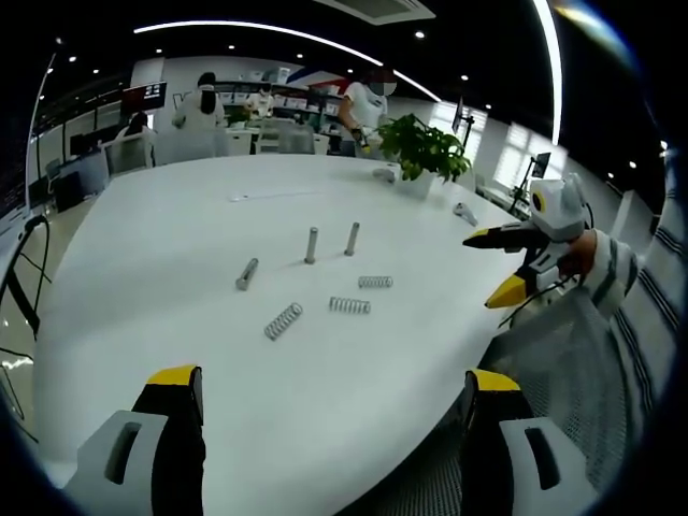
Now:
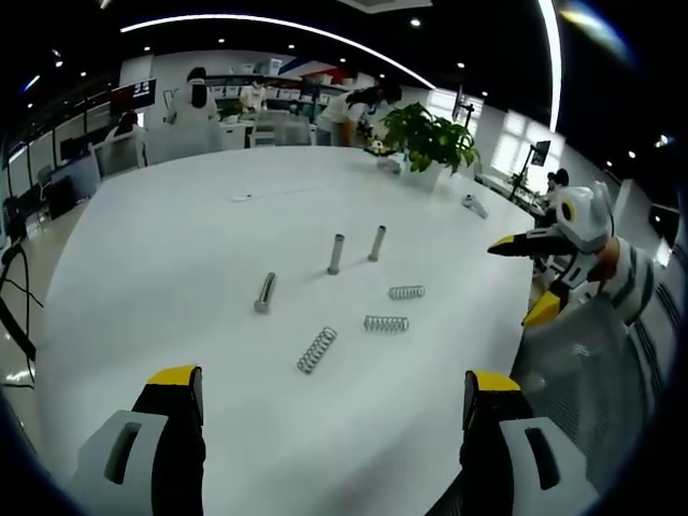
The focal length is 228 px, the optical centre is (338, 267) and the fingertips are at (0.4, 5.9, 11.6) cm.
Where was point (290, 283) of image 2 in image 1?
[270, 269]
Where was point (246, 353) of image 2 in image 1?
[223, 320]
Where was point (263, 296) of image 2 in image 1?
[245, 275]
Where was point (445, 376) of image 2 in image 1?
[406, 358]
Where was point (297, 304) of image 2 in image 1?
[273, 285]
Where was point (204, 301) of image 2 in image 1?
[194, 280]
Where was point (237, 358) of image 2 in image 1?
[214, 324]
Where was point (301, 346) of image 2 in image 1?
[269, 316]
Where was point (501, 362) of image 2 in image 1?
[471, 351]
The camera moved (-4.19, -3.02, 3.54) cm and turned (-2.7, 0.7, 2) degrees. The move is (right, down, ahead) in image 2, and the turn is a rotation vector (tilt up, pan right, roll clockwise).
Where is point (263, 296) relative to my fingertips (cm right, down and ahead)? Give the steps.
Match in image 1: (245, 275)
Lens distortion: small
Without the rotation = (245, 275) rotated by (2.7, -0.7, -2) degrees = (242, 268)
Shift in y = 268 - 296 = -28 px
Pixels from centre = 268 - 267 = 1 px
Depth = (focal length * move down - pixels from centre * move ahead) / shift = (228 * (-3.02) - 1 * 3.54) / (-28) = (-688.56 - 3.54) / (-28) = -692.1 / (-28) = 24.7 cm
Right of the camera ≈ -8.4 cm
Down from the camera ≈ 3.2 cm
Offset = (right, down, depth) - fingertips = (-8.4, 3.2, 24.7) - (0.4, 5.9, 11.6) = (-8.8, -2.7, 13.1) cm
Would the fingertips close on that exact spot? no
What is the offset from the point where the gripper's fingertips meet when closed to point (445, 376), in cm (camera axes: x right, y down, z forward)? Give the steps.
Match in image 1: (406, 358)
Lens distortion: too large to triangulate
Depth by eye ≈ 21.2 cm
Right of the camera ≈ 11.9 cm
Down from the camera ≈ 12.1 cm
Offset = (right, down, depth) - fingertips = (11.9, 12.1, 21.2) - (0.4, 5.9, 11.6) = (11.5, 6.2, 9.6) cm
Would the fingertips close on that exact spot? no
